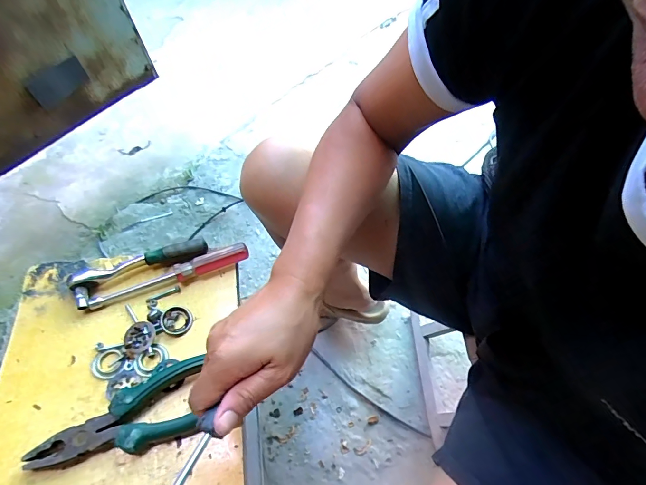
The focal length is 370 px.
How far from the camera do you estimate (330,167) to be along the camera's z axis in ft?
1.17

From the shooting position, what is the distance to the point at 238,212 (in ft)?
3.27

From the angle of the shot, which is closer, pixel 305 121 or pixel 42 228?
pixel 42 228

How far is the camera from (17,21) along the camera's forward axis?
73.9 cm

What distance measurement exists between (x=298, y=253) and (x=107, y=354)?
0.776 feet

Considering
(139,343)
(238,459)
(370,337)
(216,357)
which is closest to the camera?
(216,357)

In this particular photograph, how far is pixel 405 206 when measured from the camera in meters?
0.43

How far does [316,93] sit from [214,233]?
682 mm

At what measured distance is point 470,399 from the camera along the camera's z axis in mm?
426

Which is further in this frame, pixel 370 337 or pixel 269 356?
pixel 370 337

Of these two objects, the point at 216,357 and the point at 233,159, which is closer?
the point at 216,357

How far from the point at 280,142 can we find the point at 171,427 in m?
1.08

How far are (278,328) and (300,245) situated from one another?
0.07 metres

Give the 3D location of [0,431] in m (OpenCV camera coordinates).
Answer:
(-0.295, 0.173, 0.338)

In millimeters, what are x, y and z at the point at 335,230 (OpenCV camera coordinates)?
(11, -10, 330)

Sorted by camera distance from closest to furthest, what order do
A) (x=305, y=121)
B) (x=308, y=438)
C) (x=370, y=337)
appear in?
(x=308, y=438)
(x=370, y=337)
(x=305, y=121)

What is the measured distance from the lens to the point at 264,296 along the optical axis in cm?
30.2

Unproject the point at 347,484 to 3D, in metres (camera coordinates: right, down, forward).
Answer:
(0.046, 0.449, 0.687)

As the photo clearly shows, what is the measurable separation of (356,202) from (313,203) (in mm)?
42

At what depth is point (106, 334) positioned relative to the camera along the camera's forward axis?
39.5cm

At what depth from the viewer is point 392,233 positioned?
438 mm

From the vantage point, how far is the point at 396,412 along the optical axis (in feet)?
2.46

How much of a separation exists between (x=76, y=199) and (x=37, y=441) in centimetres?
90.8
